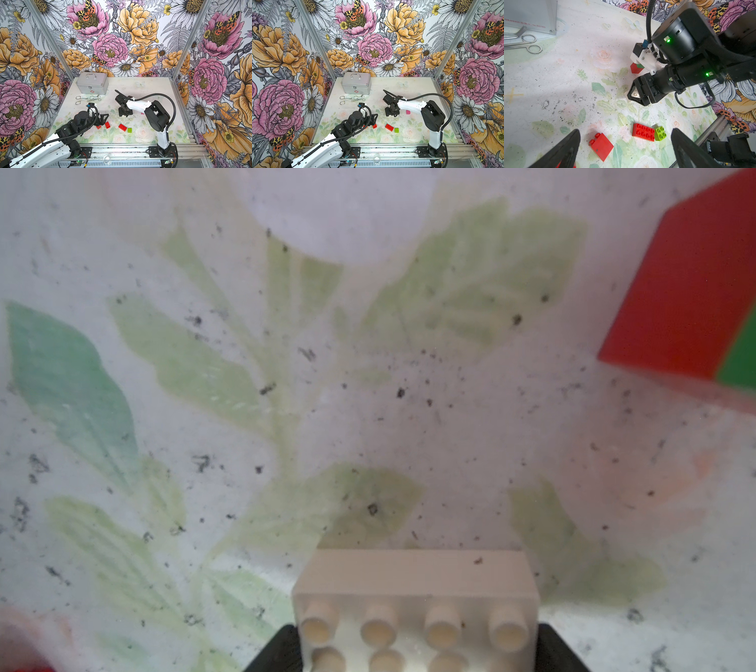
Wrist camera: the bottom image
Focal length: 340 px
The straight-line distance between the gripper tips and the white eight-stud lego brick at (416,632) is 1 centimetre.
